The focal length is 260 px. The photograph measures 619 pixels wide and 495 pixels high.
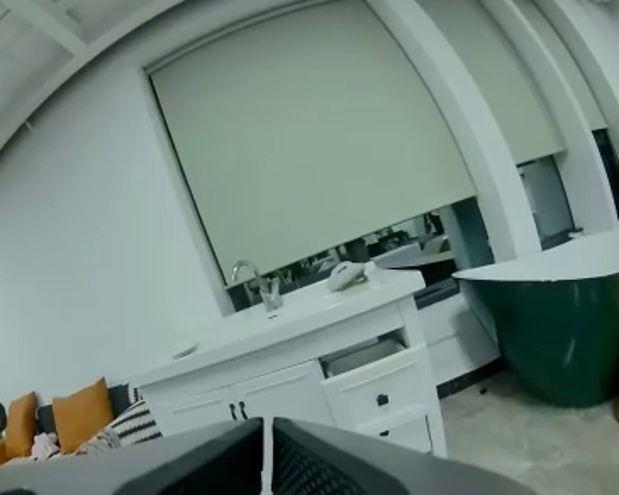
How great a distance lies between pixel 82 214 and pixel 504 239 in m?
2.525

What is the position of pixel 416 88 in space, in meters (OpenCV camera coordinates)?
(0.675, -0.990, 1.495)

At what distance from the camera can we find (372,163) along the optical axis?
146.0 cm

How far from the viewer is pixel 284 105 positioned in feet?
4.826

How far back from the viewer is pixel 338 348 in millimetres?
744

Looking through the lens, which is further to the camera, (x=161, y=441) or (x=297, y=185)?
(x=297, y=185)

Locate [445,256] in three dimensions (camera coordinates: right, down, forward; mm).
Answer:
(1039, 47, 1909)

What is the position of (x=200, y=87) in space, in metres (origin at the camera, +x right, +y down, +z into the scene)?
(-0.654, -1.063, 1.473)

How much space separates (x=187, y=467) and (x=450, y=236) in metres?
2.153

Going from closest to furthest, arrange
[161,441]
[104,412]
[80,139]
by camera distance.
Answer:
1. [161,441]
2. [104,412]
3. [80,139]

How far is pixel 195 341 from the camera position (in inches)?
39.23

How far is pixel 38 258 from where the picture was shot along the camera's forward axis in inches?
47.99

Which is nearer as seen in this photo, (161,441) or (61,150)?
(161,441)

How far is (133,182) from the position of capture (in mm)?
1257

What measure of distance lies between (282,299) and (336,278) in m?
0.290

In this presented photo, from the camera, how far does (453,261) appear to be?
1.900 meters

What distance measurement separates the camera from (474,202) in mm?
1755

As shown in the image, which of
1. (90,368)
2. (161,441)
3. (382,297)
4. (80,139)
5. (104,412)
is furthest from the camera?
(80,139)

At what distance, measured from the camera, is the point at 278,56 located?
1491 mm

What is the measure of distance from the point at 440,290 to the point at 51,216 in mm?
2586

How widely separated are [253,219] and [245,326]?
64.1cm

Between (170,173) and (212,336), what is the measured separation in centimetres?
92.0

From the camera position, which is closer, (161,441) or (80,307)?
(161,441)
